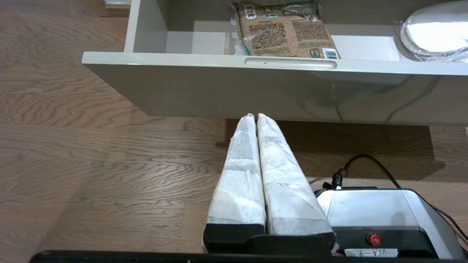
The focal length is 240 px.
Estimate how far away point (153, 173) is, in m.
0.90
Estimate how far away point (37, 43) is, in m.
1.04
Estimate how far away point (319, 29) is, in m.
0.50
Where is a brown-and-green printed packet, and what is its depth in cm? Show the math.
Location: (283, 34)
Edges: (237, 31), (326, 29)
Apparent size = √((326 - 237)² + (31 - 29)²) = 89 px
Physical size ≈ 18.7 cm
Depth = focal length · physical size / apparent size = 240 · 18.7 / 89 = 50.4 cm
